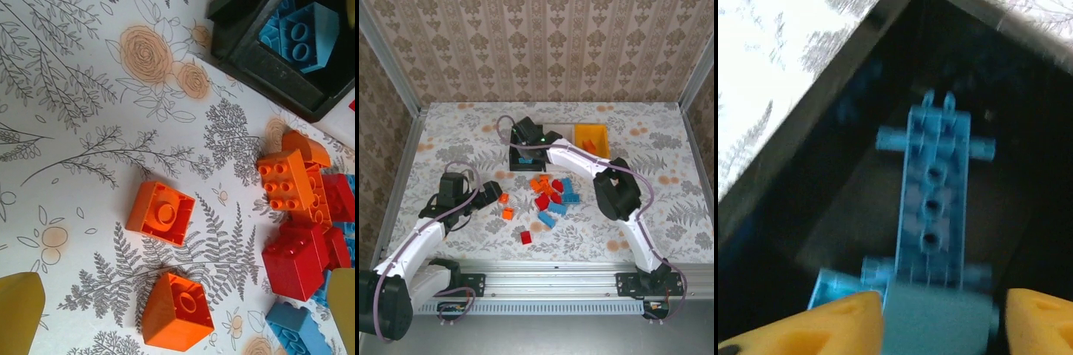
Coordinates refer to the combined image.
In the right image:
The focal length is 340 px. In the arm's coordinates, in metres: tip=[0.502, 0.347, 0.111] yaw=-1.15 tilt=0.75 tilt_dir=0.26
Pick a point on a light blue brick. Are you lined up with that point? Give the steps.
Light blue brick: at (934, 333)
Spot straight below the gripper: (932, 300)
Offset right in the image ≈ 0.000 m
Offset up in the image ≈ -0.011 m
Image right, in the arm's axes = (cos(yaw), sin(yaw)) = (cos(-1.15), sin(-1.15)) = (0.408, -0.913)
Image up, in the arm's axes = (-sin(yaw), cos(yaw)) = (0.913, 0.408)
Move = offset right · image right + offset up · image up = 0.000 · (0.408, -0.913) + (-0.011) · (0.913, 0.408) = (-0.010, -0.004) m
Goal = tip + move = (0.502, 0.347) + (-0.010, -0.004) = (0.492, 0.343) m
Length of the move = √((-0.010)² + (-0.004)²) = 0.011 m
Lined up (within 0.02 m)? 0.011 < 0.02, so yes
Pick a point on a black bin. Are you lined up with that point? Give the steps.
Black bin: at (1033, 46)
Spot straight below the gripper: (932, 300)
Offset right in the image ≈ 0.037 m
Offset up in the image ≈ 0.092 m
Image right, in the arm's axes = (cos(yaw), sin(yaw)) = (cos(-1.15), sin(-1.15)) = (0.408, -0.913)
Image up, in the arm's axes = (-sin(yaw), cos(yaw)) = (0.913, 0.408)
Move = offset right · image right + offset up · image up = 0.037 · (0.408, -0.913) + 0.092 · (0.913, 0.408) = (0.099, 0.004) m
Goal = tip + move = (0.502, 0.347) + (0.099, 0.004) = (0.601, 0.351) m
Length of the move = √(0.099² + 0.004²) = 0.099 m
Lined up (within 0.02 m)? 0.099 ≥ 0.02, so no
